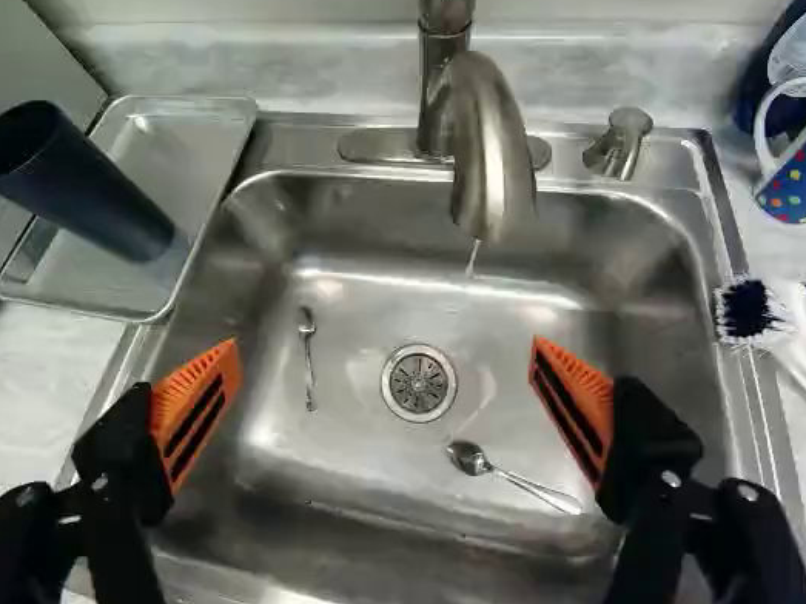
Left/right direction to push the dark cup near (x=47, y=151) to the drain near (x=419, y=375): right.
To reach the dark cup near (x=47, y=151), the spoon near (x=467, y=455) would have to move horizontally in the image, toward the left.
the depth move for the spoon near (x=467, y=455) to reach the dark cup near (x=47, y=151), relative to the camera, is closer
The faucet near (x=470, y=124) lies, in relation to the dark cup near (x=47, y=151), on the right side of it in the image.
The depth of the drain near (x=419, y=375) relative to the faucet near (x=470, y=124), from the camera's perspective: farther.
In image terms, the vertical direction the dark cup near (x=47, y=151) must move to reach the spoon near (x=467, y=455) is down.
